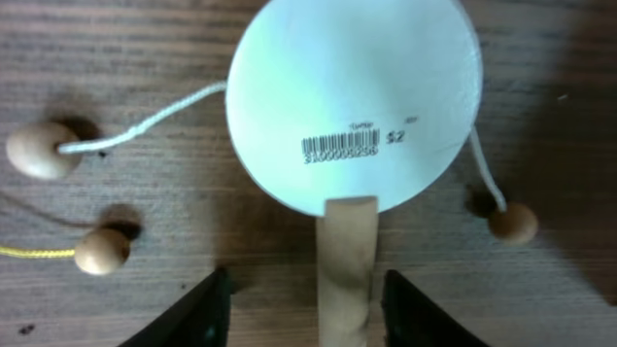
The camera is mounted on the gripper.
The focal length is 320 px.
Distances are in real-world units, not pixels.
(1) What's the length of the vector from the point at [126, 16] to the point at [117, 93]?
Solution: Roughly 0.7 inches.
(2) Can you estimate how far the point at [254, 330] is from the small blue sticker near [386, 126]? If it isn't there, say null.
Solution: null
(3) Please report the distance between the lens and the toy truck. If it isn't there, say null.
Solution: null
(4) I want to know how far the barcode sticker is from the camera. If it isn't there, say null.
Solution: Roughly 2.8 inches.
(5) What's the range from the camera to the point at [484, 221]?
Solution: Roughly 3.9 inches.
